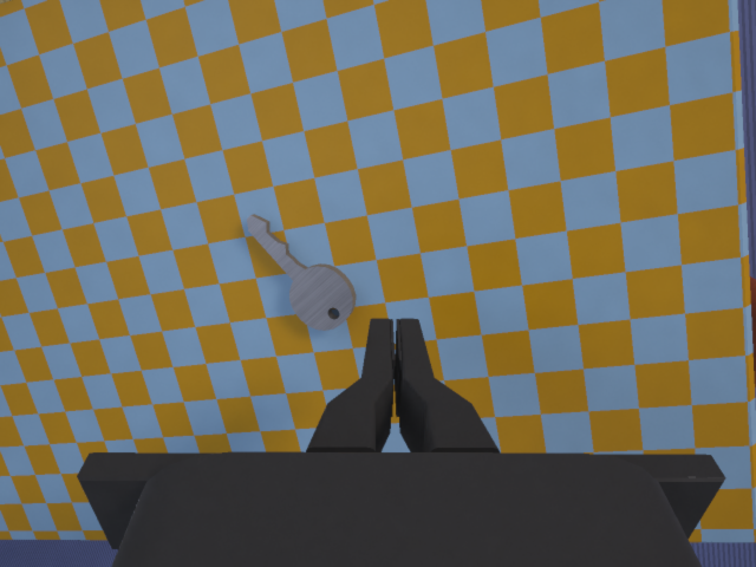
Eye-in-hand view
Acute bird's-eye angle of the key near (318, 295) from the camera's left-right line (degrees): 56
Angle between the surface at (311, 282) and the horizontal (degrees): 0
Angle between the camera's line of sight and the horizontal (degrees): 69
